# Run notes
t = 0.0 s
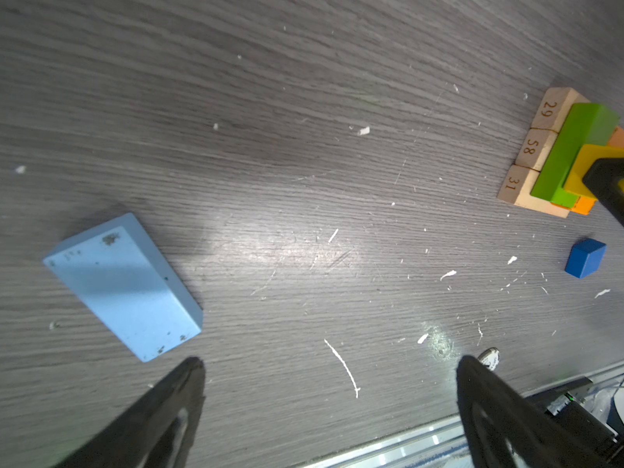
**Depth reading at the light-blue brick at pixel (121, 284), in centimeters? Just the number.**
11.4

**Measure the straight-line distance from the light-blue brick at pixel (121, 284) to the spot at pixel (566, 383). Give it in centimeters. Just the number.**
59.8

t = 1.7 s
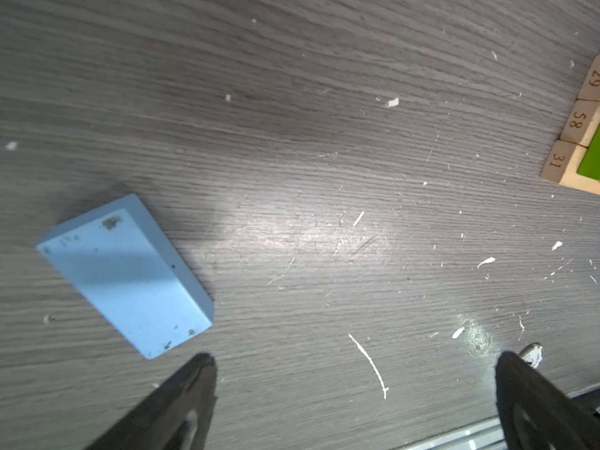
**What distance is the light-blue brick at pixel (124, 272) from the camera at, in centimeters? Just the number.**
12.3

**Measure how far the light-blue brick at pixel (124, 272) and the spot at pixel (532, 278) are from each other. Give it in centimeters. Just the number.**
27.1

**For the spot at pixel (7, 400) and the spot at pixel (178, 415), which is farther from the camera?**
spot at pixel (7, 400)

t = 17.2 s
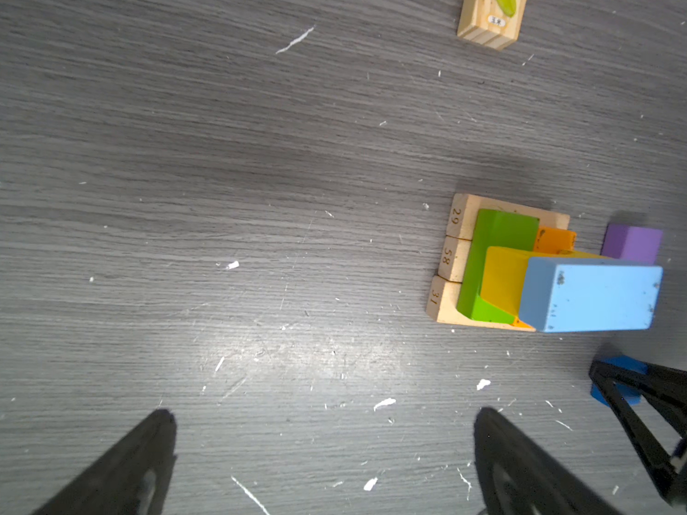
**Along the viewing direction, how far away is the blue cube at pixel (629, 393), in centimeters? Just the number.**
24.8

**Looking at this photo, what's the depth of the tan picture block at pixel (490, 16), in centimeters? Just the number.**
17.0

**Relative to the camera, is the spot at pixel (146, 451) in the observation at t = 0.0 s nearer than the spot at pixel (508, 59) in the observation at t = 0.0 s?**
Yep.

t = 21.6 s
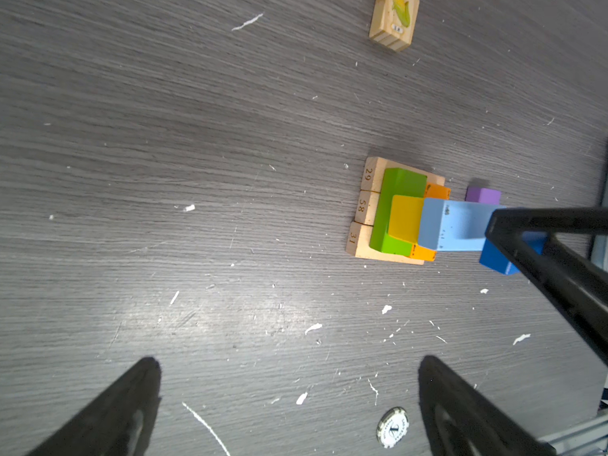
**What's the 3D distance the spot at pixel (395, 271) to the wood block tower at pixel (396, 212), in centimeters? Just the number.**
7.7

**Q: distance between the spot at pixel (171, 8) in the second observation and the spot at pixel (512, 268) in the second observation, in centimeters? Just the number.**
24.9

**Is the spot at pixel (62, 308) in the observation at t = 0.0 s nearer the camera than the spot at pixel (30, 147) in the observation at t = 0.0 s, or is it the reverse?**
spot at pixel (30, 147) in the observation at t = 0.0 s

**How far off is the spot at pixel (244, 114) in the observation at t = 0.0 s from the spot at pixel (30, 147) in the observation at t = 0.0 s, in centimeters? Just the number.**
7.6

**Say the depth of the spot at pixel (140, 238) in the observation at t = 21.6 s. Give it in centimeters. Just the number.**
15.9

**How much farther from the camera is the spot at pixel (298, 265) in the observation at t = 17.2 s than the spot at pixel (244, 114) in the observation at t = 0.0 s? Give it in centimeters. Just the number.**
6.7

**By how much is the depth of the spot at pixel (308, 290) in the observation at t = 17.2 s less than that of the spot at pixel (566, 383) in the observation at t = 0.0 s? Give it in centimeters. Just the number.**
21.5

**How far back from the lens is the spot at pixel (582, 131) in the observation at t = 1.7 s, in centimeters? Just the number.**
14.8

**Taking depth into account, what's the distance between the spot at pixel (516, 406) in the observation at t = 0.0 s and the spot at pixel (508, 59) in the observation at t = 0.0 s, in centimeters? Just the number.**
17.5

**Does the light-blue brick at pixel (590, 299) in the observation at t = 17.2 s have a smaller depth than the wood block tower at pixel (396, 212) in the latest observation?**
Yep.

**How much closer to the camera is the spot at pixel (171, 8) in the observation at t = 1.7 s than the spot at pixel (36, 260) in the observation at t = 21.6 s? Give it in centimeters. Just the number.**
3.7

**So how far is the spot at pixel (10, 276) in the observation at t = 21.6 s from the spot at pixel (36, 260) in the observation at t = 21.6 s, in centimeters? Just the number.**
1.4

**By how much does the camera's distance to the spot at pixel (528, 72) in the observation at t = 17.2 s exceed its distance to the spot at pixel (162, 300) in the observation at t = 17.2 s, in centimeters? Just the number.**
3.2

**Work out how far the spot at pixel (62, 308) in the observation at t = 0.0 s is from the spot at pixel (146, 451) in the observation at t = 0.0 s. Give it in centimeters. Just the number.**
8.9

